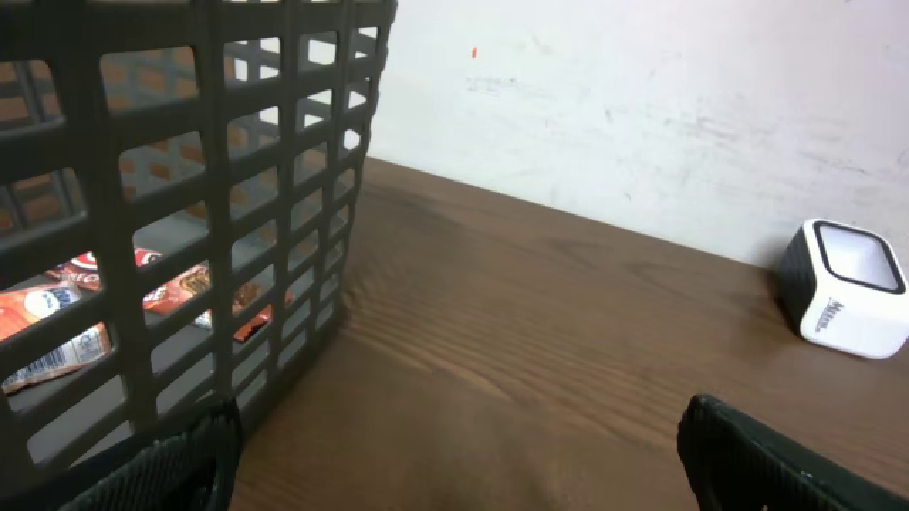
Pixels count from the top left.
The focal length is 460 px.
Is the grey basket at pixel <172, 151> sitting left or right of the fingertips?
left
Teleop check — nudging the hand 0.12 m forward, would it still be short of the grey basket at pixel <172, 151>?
yes
